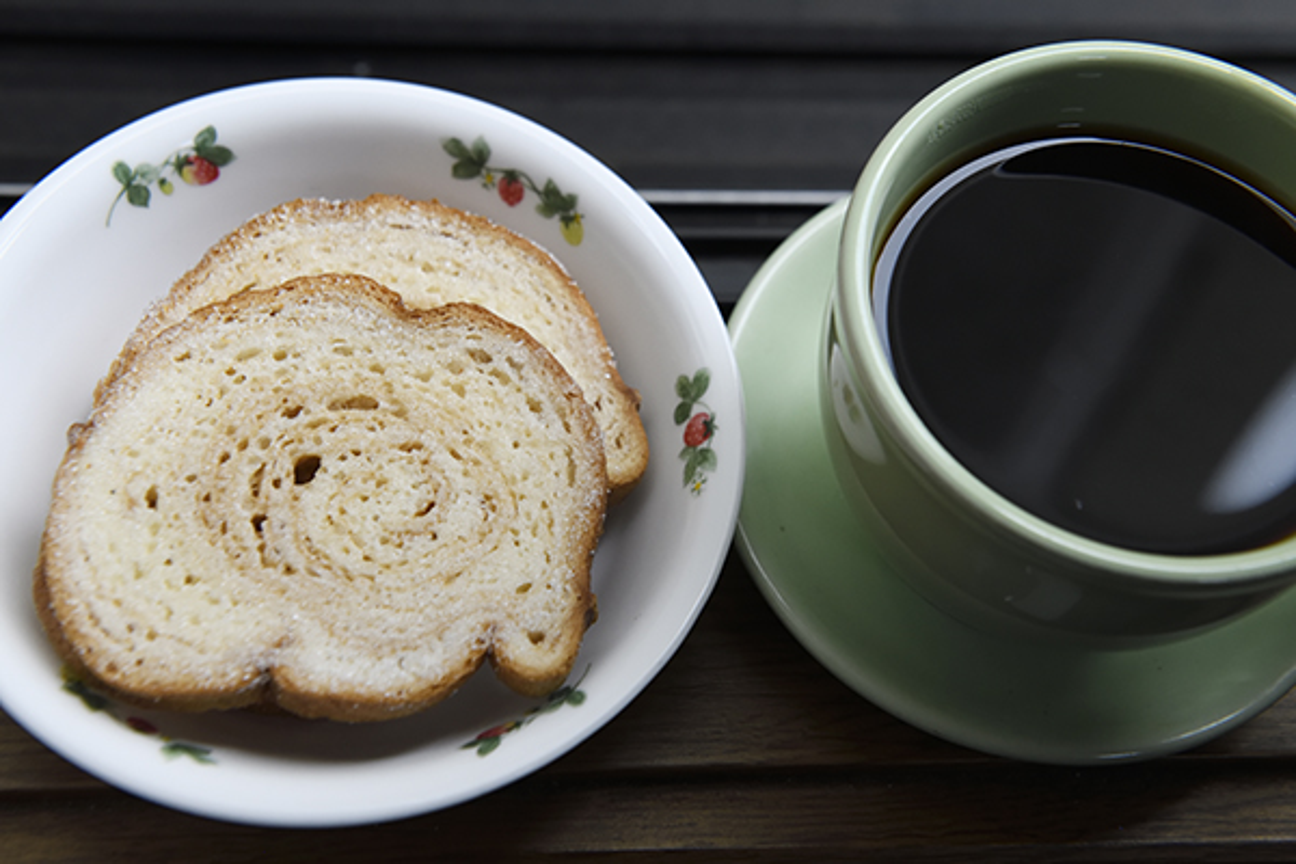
I'd like to know the distance between point (x=91, y=510) and the slice of toast at (x=325, y=510).
=> 4.0 centimetres
Please tell me the depth of the slice of toast at (x=325, y=510) as seen from the camera.
=> 28.5 centimetres
How far away from the viewer does point (x=189, y=199) sit?
=> 30.9 centimetres
does point (x=582, y=325) sit further than 50 centimetres away from the lens
=> No
Depth estimate for point (x=1119, y=335), please.
=> 27.8 centimetres
What distance separates point (x=582, y=325) from point (x=189, y=199)?
=> 8.1 centimetres
the depth at point (x=91, y=510)?
=> 27.6 centimetres
